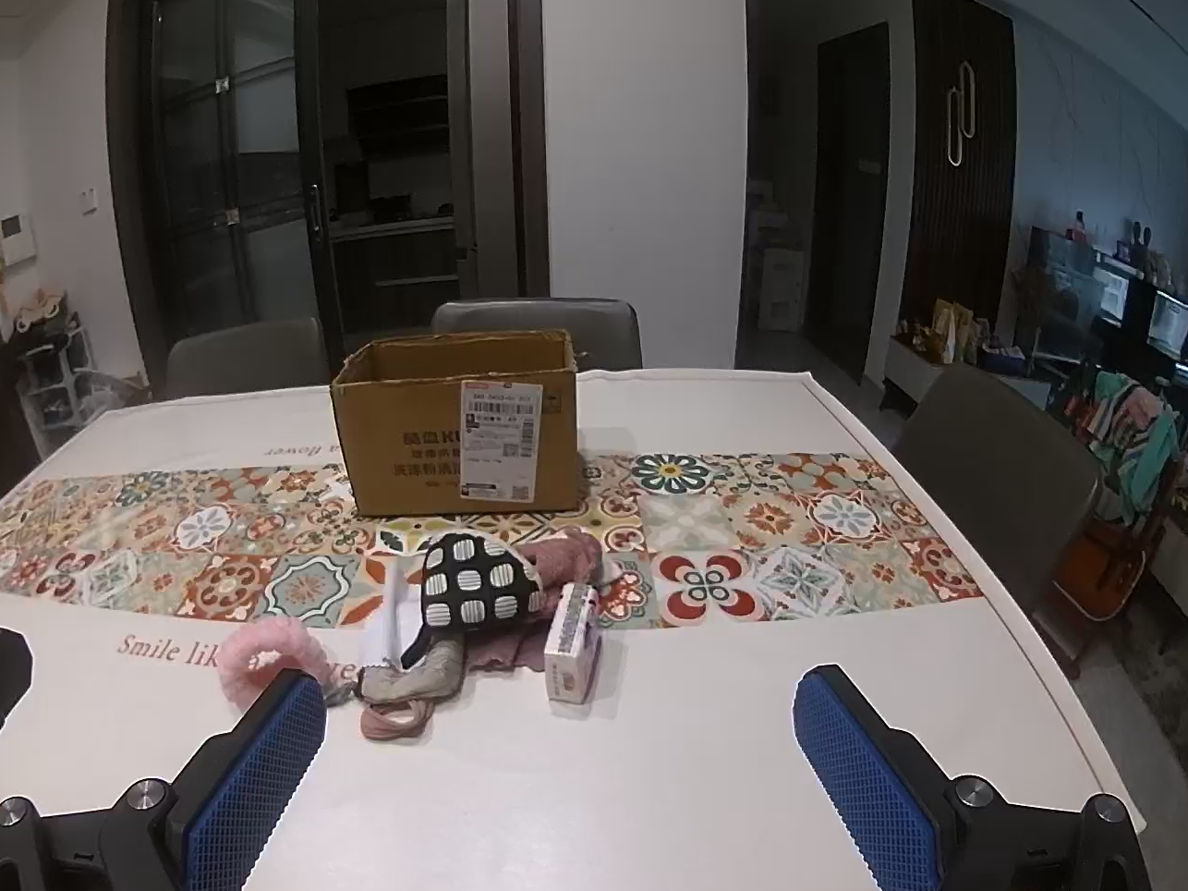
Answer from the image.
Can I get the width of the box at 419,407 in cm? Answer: 23.2 cm
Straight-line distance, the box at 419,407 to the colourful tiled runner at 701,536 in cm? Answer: 29.6 cm
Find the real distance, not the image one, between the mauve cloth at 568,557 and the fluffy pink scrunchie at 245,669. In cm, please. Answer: 26.6 cm
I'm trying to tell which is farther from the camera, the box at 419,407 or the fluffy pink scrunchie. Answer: the box
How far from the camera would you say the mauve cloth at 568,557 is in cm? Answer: 46.0 cm
